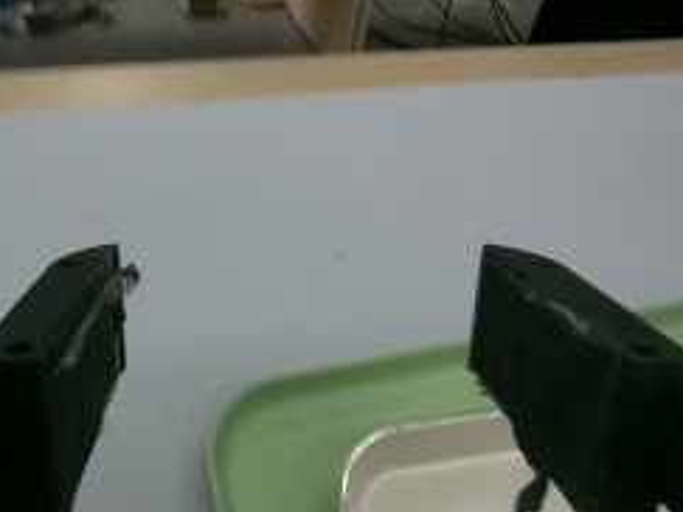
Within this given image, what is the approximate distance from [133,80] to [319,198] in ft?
0.74

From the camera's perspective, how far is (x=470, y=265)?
34.5 cm

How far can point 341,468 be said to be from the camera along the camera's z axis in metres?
0.24

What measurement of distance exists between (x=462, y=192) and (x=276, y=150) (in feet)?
0.39

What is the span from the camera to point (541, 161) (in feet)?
1.43

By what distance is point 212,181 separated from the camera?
1.186 ft

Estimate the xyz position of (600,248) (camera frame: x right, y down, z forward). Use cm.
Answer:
(14.6, -0.4, 37.5)

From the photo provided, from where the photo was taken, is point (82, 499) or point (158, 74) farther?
point (158, 74)

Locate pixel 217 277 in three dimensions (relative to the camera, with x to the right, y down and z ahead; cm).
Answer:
(-6.3, 1.1, 30.6)

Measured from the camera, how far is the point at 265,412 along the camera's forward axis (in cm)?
25.2

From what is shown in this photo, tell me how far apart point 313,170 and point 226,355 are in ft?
0.51

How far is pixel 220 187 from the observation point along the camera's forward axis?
36.0 cm

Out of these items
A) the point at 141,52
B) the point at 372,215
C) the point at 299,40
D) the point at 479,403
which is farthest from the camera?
the point at 299,40

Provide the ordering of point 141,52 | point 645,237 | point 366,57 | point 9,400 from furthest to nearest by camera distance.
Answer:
1. point 141,52
2. point 366,57
3. point 645,237
4. point 9,400

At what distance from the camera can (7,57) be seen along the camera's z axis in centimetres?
176.6

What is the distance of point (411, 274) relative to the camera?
1.089 ft

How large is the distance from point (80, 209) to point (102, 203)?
0.043ft

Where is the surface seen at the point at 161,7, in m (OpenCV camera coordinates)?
(-0.676, -0.937, 2.203)

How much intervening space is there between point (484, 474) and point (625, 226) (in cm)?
21.0

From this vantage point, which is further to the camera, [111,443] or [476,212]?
[476,212]

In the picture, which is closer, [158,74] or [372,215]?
[372,215]

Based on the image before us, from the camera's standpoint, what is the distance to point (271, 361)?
274mm

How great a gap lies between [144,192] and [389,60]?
1.075 feet
